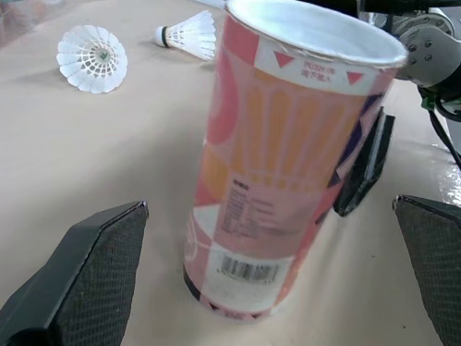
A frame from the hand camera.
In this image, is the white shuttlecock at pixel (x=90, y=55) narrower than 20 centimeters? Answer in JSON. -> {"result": true}
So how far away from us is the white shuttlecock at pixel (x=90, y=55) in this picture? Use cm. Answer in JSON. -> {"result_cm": 34.3}
